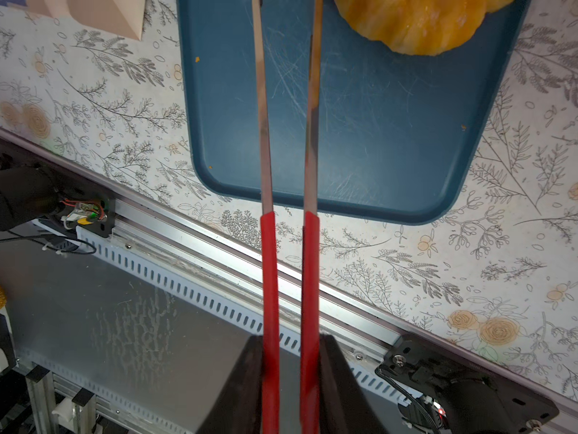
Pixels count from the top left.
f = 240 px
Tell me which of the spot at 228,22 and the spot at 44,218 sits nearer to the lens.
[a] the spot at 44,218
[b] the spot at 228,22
[b] the spot at 228,22
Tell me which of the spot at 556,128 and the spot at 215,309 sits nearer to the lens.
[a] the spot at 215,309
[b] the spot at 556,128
[b] the spot at 556,128
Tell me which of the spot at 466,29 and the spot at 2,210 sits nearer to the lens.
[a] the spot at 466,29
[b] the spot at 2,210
[a] the spot at 466,29
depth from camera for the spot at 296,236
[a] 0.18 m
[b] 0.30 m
[b] 0.30 m
